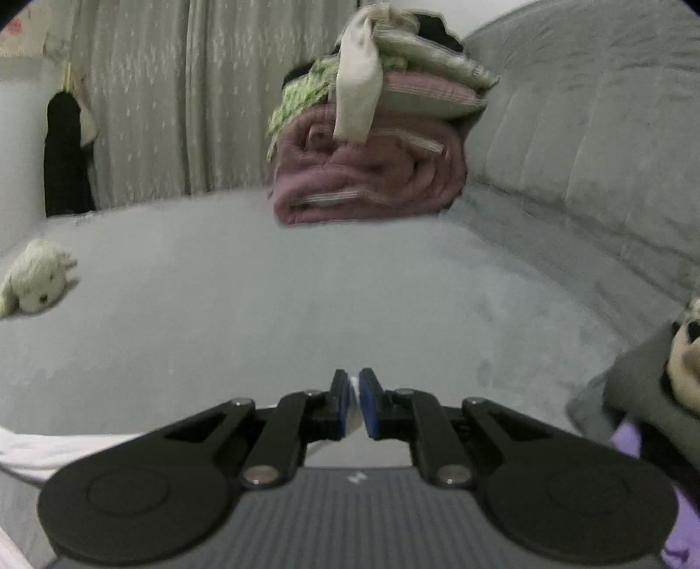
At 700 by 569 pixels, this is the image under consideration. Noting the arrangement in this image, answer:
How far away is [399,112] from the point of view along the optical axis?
2.469 feet

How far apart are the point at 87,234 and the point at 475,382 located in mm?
1275

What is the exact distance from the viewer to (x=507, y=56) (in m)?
0.659

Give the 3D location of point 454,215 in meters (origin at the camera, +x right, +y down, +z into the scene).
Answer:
(0.262, -0.231, 0.828)

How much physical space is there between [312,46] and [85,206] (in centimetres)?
217.9

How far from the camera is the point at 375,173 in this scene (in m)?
0.817

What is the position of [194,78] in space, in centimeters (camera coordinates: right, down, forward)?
(-116.5, -160.2, 171.8)

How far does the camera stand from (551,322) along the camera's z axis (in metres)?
0.371

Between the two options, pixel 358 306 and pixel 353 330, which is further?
pixel 358 306

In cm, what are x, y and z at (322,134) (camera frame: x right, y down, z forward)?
(-9.0, -43.3, 76.5)

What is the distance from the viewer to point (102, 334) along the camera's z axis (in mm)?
366

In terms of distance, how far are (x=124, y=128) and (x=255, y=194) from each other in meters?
1.768

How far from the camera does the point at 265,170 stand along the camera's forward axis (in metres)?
2.219

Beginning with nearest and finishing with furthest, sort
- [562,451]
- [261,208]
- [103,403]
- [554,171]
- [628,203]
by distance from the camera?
1. [562,451]
2. [103,403]
3. [628,203]
4. [554,171]
5. [261,208]

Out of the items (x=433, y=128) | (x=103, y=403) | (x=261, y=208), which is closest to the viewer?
(x=103, y=403)

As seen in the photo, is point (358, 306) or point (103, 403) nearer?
point (103, 403)

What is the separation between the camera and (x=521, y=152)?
0.602 m

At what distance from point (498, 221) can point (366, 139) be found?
36.9cm

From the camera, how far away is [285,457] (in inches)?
2.44

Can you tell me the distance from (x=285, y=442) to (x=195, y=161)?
2.510m

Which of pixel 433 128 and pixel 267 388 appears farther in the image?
pixel 433 128

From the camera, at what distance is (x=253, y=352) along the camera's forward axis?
354 millimetres

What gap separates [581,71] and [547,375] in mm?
619
